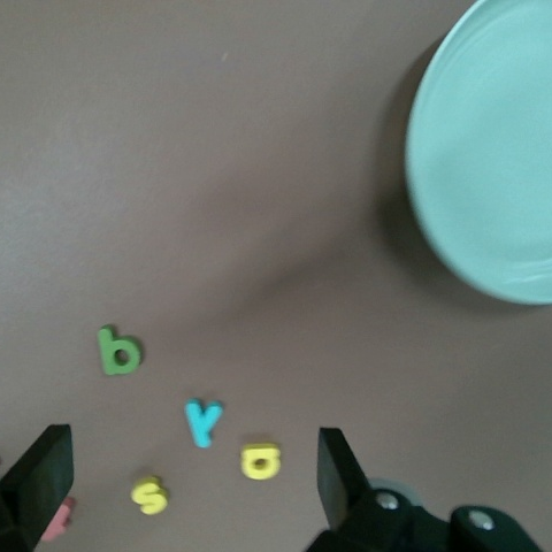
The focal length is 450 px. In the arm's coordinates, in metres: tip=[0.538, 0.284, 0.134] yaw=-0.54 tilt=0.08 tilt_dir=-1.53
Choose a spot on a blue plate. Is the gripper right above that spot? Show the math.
Blue plate: pixel (499, 135)
Spot straight below the gripper: (200, 330)
Error right in the picture ≈ 0.189 m
Error up in the picture ≈ 0.125 m
Picture right, in the arm's axes = (cos(yaw), sin(yaw)) = (cos(-0.54), sin(-0.54)) = (0.858, -0.514)
Picture up, in the arm's axes = (-sin(yaw), cos(yaw)) = (0.514, 0.858)
Move = error right × picture right + error up × picture up = 0.189 × (0.858, -0.514) + 0.125 × (0.514, 0.858) = (0.226, 0.010) m
Target = tip + move = (0.538, 0.284) + (0.226, 0.010) = (0.764, 0.294) m
Distance to move = √(0.226² + 0.010²) = 0.226 m
Lined up (within 0.02 m)? 0.226 ≥ 0.02, so no
